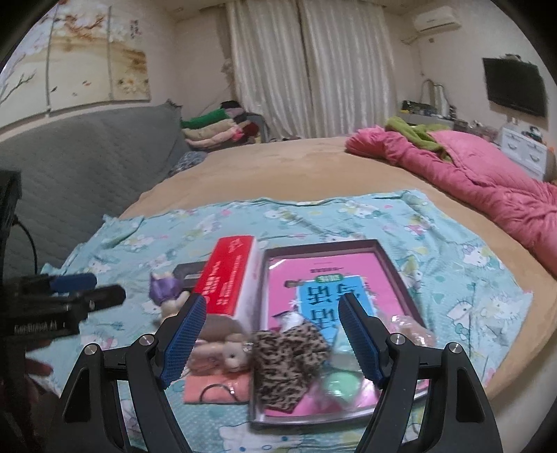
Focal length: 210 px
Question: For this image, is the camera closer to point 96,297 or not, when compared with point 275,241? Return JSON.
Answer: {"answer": true}

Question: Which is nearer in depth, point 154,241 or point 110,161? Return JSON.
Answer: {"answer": "point 154,241"}

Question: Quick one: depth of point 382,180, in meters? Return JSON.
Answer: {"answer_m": 0.729}

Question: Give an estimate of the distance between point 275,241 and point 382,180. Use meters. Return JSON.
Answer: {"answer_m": 0.526}

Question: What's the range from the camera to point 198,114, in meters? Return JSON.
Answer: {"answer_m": 2.338}

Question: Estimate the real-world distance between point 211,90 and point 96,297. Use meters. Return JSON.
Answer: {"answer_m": 2.973}

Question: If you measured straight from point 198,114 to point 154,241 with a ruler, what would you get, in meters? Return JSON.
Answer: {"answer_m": 2.474}

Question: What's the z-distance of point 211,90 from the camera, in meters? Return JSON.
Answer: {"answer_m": 2.232}

